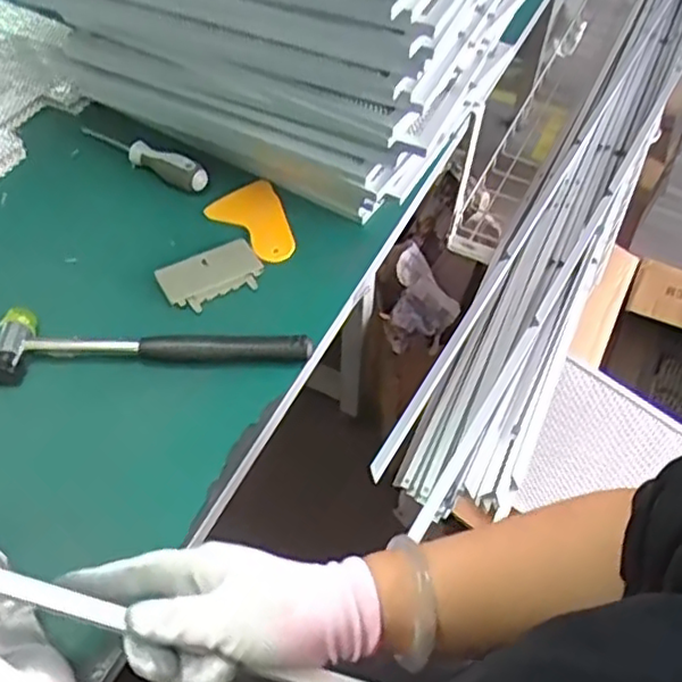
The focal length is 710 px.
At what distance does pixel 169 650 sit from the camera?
1.263 feet

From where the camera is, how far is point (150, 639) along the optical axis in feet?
1.255

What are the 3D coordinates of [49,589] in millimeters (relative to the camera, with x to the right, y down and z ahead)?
(-160, 136, 390)

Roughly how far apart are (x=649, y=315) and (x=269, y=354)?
757mm

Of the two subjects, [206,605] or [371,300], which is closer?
[206,605]

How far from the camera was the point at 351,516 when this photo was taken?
4.535ft

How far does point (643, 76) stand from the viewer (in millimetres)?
1240

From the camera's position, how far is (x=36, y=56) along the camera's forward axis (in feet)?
2.484

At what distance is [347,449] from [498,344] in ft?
1.890

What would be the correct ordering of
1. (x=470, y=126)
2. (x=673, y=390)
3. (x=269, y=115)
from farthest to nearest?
(x=673, y=390) → (x=470, y=126) → (x=269, y=115)

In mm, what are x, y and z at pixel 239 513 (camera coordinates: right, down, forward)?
(-194, 328, 1360)

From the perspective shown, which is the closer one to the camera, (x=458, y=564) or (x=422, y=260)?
(x=458, y=564)

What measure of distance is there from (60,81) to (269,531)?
0.906 metres

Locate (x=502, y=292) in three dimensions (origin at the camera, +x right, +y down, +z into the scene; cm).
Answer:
(19.8, -5.9, 87.0)

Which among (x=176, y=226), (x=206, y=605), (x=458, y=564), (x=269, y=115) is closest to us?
(x=206, y=605)

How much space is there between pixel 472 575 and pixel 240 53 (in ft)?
1.341

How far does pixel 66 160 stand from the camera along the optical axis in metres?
0.699

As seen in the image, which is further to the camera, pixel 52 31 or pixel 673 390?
pixel 673 390

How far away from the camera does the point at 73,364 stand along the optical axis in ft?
1.828

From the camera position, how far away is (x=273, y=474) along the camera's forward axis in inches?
54.42

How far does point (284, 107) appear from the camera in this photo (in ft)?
1.823

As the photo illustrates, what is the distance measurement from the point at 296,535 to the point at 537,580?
99.9cm

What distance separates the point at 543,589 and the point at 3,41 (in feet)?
2.515
